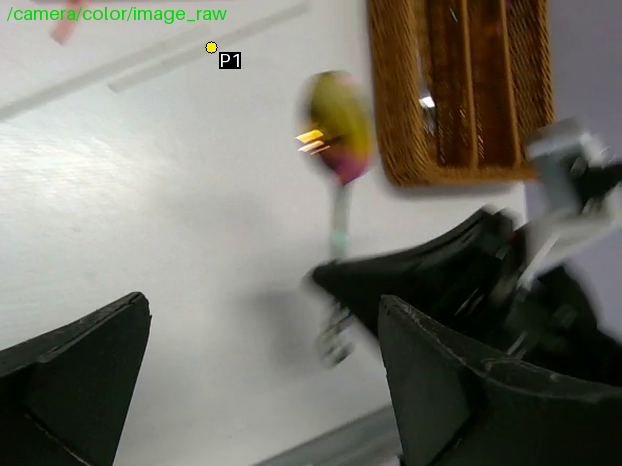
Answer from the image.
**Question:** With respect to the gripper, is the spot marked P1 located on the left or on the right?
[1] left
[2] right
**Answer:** [1]

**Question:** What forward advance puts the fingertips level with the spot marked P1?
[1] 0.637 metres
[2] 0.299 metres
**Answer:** [2]

